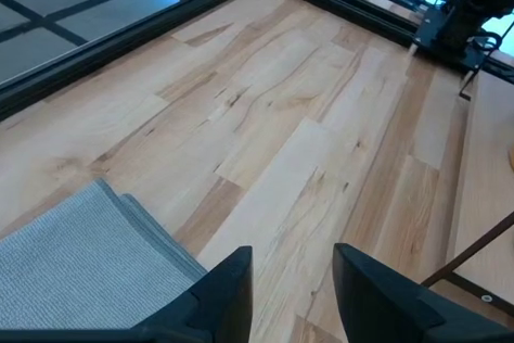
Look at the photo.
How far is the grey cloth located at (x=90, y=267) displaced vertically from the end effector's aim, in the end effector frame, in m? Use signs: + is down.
+0.072
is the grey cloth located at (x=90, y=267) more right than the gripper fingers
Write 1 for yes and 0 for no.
0
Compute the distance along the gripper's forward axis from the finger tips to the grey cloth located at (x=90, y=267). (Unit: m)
0.115
